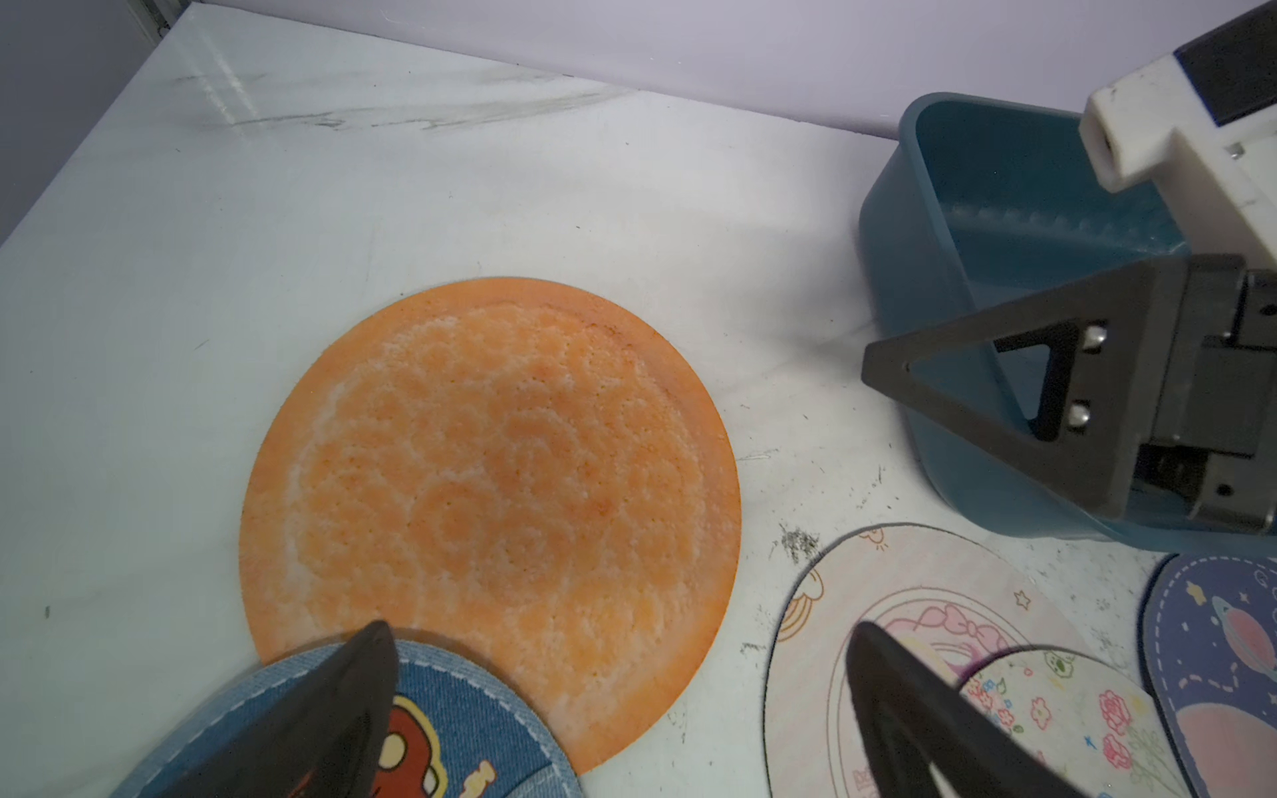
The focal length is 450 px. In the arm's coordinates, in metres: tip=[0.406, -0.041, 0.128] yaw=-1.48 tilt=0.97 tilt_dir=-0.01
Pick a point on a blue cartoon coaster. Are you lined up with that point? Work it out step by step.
Blue cartoon coaster: at (447, 733)
Spot straight below the gripper: (594, 649)
Gap right in the picture: about -0.052 m
Gap up in the picture: about -0.025 m
Picture right, in the arm's axes = (cos(yaw), sin(yaw)) = (cos(-1.48), sin(-1.48)) = (0.091, -0.996)
Picture up, in the arm's axes = (-sin(yaw), cos(yaw)) = (0.996, 0.091)
Move = gap right * picture right + gap up * picture up = -0.052 * (0.091, -0.996) + (-0.025) * (0.996, 0.091) = (-0.030, 0.050) m
New position = tip + move = (0.406, -0.041) + (-0.030, 0.050) = (0.376, 0.009) m
Length of the move = sqrt((-0.030)^2 + 0.050^2) = 0.058 m
Lined up (within 0.02 m)? 0.058 >= 0.02, so no
